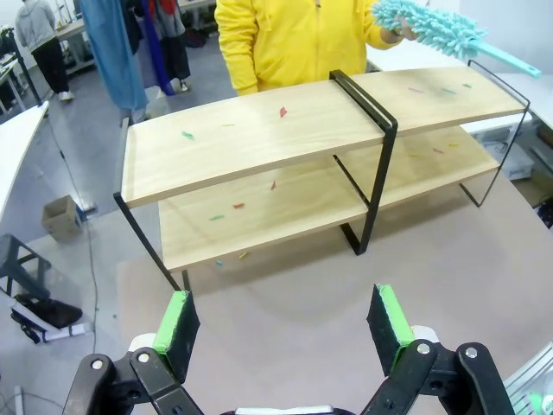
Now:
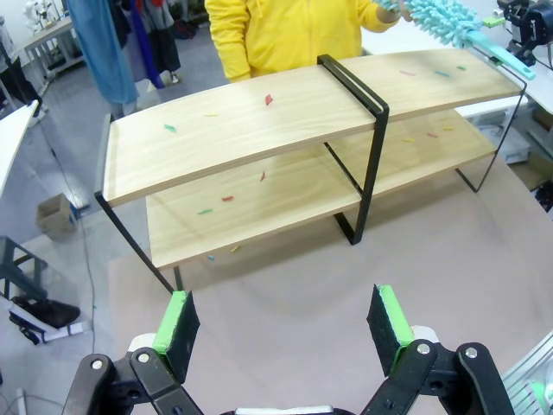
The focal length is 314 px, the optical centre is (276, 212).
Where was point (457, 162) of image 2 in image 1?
[461, 176]
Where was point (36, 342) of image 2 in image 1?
[37, 341]
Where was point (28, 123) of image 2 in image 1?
[38, 123]
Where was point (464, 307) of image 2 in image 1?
[464, 318]
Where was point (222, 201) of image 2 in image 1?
[233, 208]
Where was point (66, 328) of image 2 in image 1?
[68, 328]
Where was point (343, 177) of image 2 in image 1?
[351, 189]
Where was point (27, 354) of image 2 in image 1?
[27, 353]
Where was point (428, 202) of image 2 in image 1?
[431, 216]
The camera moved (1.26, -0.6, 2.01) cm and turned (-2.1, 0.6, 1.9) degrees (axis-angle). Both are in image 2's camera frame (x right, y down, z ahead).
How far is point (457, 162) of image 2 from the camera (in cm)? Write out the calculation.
In image 1: (461, 176)
Lens distortion: too large to triangulate
Depth by eye: about 61.1 cm
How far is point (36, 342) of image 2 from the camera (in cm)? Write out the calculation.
In image 1: (37, 341)
Lens distortion: too large to triangulate
Depth by eye: about 132.0 cm
